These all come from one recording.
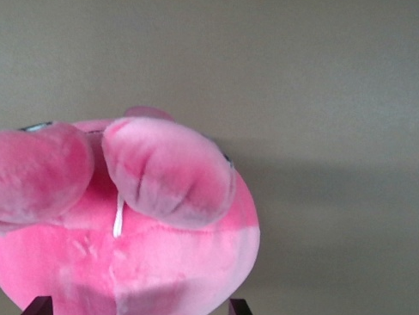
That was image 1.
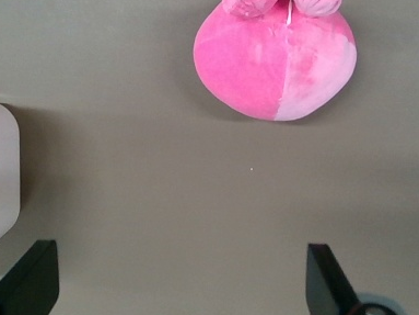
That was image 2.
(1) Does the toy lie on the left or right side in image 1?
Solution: left
